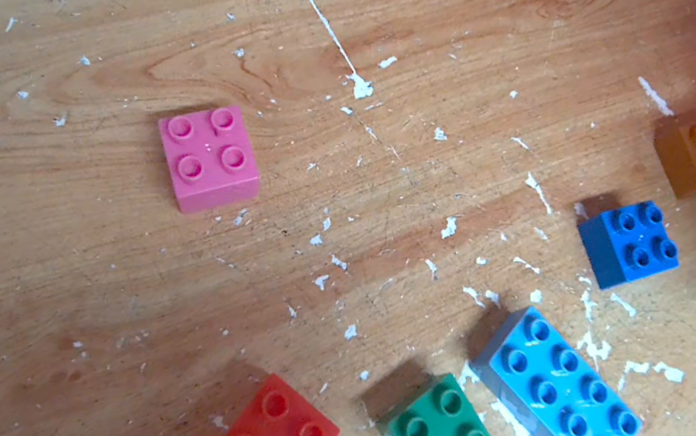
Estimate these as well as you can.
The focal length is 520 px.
Question: Pick the farther one: the point at (387, 43) or the point at (200, 396).
Answer: the point at (387, 43)

Question: Would you say the point at (267, 250) or the point at (491, 55) is farther from the camera?
Answer: the point at (491, 55)

Question: Tell me the distance from the viewpoint to the point at (407, 56).
Answer: 0.262 meters

